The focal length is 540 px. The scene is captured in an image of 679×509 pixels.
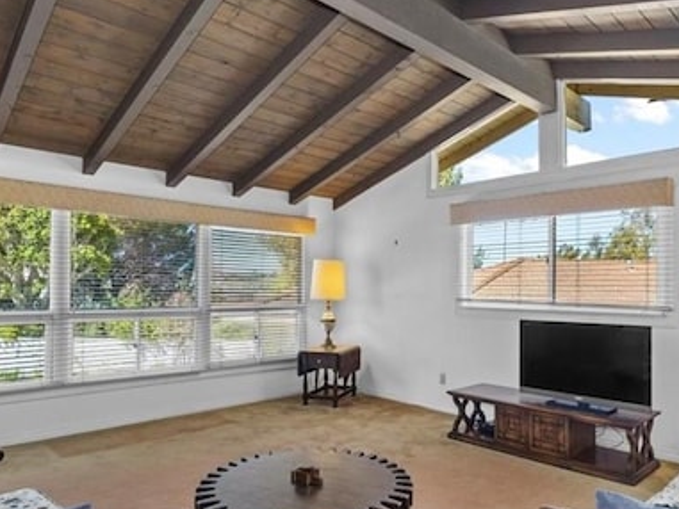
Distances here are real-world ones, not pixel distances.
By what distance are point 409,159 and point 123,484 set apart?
4119 millimetres

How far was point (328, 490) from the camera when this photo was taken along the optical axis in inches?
91.4

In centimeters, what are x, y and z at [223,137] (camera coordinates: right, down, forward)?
(-97, -98, 468)

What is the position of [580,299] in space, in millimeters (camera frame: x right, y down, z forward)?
(2076, 395, 4498)

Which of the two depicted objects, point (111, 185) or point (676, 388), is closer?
point (676, 388)

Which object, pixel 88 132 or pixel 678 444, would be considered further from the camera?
pixel 88 132

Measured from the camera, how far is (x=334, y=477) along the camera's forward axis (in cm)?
245

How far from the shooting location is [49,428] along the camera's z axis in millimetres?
4695

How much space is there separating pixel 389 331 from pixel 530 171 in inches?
93.0

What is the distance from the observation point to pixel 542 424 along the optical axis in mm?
3998

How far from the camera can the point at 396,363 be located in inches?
236

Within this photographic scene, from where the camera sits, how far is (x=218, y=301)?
5.92 meters

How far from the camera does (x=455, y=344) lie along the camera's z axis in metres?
5.40

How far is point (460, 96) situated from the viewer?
4952 millimetres

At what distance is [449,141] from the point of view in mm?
5586

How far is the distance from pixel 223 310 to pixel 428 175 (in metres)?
2.67

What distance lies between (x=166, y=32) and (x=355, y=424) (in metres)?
3.59

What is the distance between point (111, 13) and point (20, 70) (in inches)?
26.8

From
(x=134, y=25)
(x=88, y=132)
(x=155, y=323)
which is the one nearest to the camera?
(x=134, y=25)

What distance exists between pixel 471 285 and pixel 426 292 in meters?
0.54

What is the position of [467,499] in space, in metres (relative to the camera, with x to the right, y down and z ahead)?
(0.82, 1.56, 3.28)

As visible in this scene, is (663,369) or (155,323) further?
(155,323)

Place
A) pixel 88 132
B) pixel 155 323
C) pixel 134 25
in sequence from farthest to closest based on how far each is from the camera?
pixel 155 323
pixel 88 132
pixel 134 25
